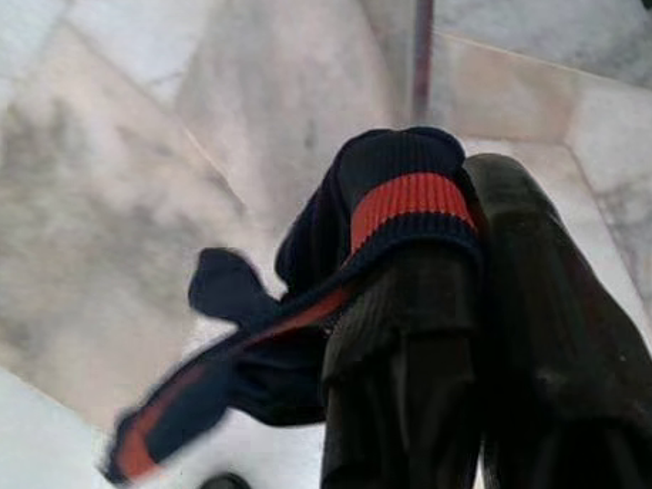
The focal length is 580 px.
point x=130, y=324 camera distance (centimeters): 65.2
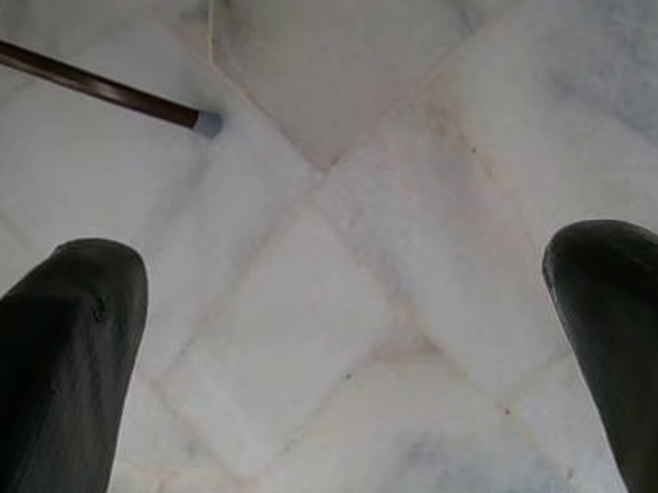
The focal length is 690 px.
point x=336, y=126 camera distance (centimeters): 65.2
